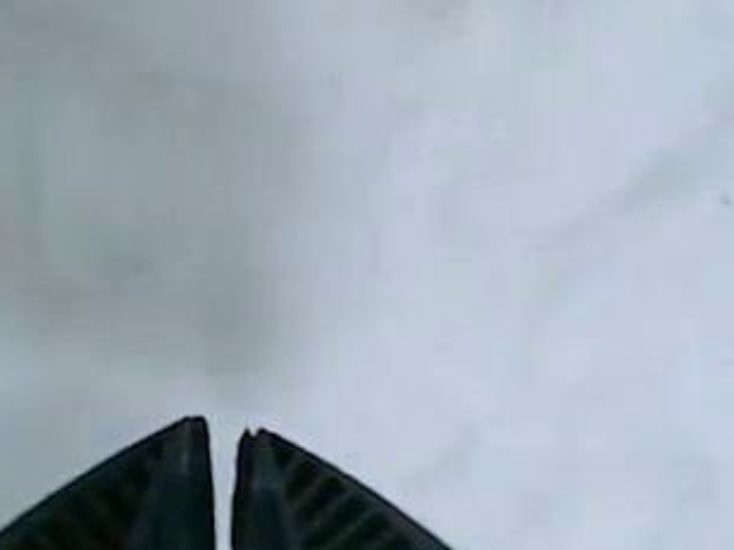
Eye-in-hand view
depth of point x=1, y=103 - 12.1 cm
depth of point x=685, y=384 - 13.9 cm
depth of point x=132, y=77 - 12.2 cm
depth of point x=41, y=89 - 12.1 cm
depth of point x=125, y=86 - 12.2 cm
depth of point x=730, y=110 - 13.0 cm
